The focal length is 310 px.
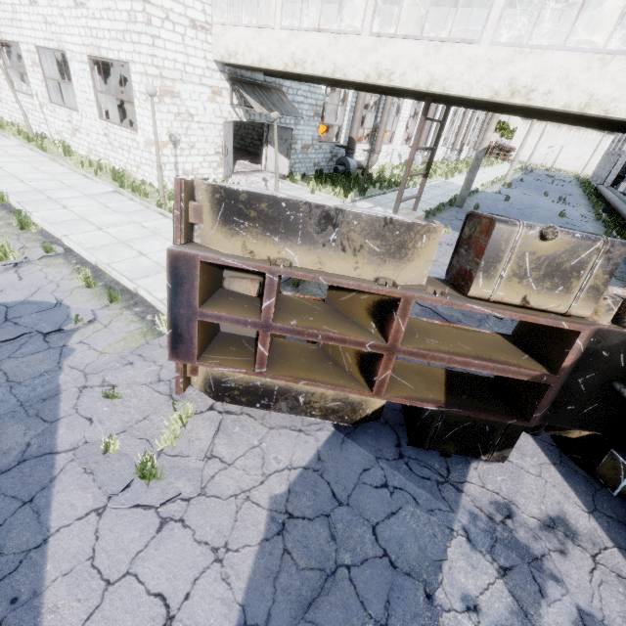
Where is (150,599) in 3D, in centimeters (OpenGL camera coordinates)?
(-142, -249, -272)

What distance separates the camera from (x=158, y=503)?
3293mm

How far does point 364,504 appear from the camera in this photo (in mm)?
3668

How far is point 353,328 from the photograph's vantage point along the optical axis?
379 cm

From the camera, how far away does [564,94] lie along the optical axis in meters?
6.89

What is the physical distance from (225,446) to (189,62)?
13.3 m

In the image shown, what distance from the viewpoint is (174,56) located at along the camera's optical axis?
35.2ft

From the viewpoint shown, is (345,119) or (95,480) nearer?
(95,480)

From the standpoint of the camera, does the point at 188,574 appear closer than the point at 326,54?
Yes

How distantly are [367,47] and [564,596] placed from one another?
38.5 feet

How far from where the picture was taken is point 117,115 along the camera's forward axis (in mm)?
19719

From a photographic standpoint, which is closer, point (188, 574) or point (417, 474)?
point (188, 574)

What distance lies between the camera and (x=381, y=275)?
347 centimetres

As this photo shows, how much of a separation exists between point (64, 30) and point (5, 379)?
15.2 m

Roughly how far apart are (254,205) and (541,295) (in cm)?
324

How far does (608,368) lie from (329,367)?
10.7 ft

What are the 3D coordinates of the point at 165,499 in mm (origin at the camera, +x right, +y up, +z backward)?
(-1571, -1988, -3340)

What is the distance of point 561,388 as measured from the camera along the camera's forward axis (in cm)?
376

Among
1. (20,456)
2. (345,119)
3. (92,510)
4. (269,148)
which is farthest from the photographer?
(345,119)

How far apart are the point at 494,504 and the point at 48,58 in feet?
108

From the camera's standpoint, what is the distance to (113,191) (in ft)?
37.2

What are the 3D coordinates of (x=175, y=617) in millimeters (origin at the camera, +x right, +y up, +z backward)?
(-1165, -2584, -2654)

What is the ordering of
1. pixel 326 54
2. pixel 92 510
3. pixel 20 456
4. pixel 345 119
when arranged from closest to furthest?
pixel 92 510
pixel 20 456
pixel 326 54
pixel 345 119
